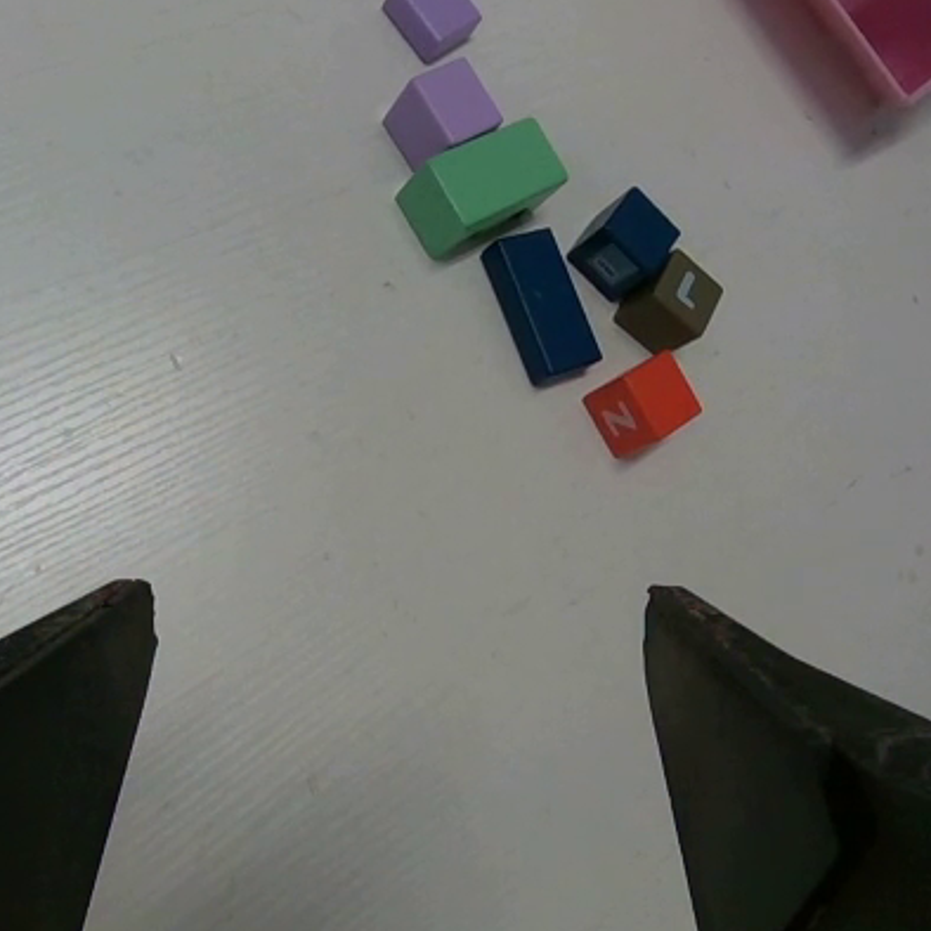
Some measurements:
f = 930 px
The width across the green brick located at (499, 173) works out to 33 millimeters.
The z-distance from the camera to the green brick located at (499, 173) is 360 millimeters.
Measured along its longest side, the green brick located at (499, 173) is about 65 millimeters.
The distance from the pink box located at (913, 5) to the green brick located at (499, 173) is 331 millimeters.
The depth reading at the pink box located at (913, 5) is 519 millimeters.
